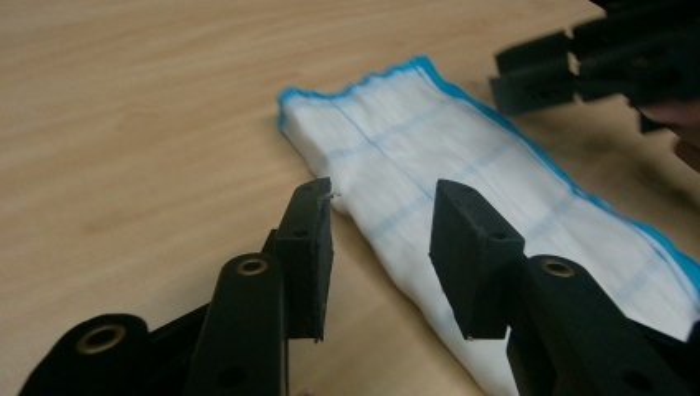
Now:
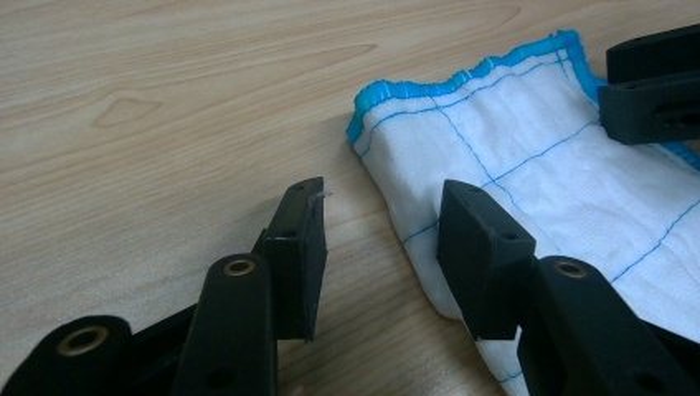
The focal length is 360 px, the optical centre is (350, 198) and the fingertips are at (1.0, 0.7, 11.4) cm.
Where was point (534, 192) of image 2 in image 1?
[393, 147]
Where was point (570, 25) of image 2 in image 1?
[424, 52]
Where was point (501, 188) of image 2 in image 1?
[371, 146]
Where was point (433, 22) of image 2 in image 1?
[338, 56]
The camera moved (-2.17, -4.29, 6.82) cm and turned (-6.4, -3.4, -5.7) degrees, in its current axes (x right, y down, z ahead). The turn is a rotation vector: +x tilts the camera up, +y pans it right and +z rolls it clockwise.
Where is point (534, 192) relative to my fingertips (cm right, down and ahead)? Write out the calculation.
Same point in image 1: (393, 147)
Lens distortion: small
Corrected for the turn = (393, 147) rotated by (6.4, 3.4, 5.7) degrees = (423, 110)
Disparity in x = 423 - 534 = -111 px
Pixels from centre = 423 - 350 = 73 px
Depth = (focal length * move right - pixels from centre * move ahead) / disparity = (360 * (-2.17) - 73 * 6.82) / (-111) = (-781.2 - 497.86) / (-111) = -1279.06 / (-111) = 11.5 cm
Right of the camera = (x - centre x) * depth / focal length = (534 - 350) * 11.5 / 360 = 5.9 cm
Down from the camera = (y - centre y) * depth / focal length = (192 - 198) * 11.5 / 360 = -0.2 cm
From the fingertips = (right, down, depth) - fingertips = (5.9, -0.2, 11.5) - (1.0, 0.7, 11.4) = (4.9, -0.9, 0.1) cm
If I closed now, would that point be between the fingertips? maybe
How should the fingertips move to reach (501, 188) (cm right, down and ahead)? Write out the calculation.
Same point in image 1: (371, 146)
Lens distortion: small
Corrected for the turn = (371, 146) rotated by (6.4, 3.4, 5.7) degrees = (400, 107)
Disparity in x = 400 - 501 = -101 px
Pixels from centre = 400 - 350 = 50 px
Depth = (focal length * move right - pixels from centre * move ahead) / disparity = (360 * (-2.17) - 50 * 6.82) / (-101) = (-781.2 - 341) / (-101) = -1122.2 / (-101) = 11.1 cm
Right of the camera = (x - centre x) * depth / focal length = (501 - 350) * 11.1 / 360 = 4.7 cm
Down from the camera = (y - centre y) * depth / focal length = (188 - 198) * 11.1 / 360 = -0.3 cm
From the fingertips = (right, down, depth) - fingertips = (4.7, -0.3, 11.1) - (1.0, 0.7, 11.4) = (3.7, -1.0, -0.3) cm
If I closed now, would that point be between the fingertips? maybe
